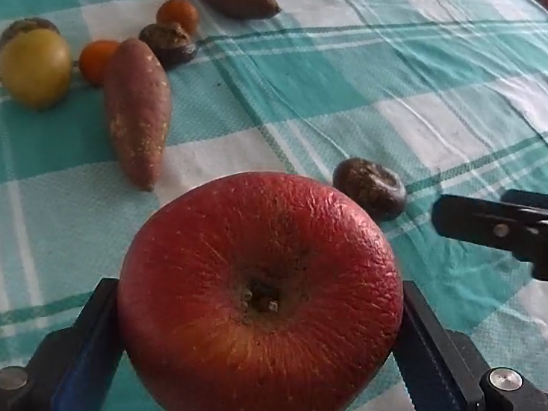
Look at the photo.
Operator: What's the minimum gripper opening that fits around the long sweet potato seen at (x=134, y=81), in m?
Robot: 0.037 m
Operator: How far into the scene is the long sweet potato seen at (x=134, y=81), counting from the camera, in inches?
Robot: 9.8 in
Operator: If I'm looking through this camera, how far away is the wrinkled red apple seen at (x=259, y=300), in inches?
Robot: 3.5 in
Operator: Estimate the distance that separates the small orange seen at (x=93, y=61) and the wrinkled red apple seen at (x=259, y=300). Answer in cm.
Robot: 23.8 cm
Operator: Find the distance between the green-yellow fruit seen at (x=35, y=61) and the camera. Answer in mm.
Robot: 244 mm
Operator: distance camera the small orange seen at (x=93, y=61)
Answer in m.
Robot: 0.281 m
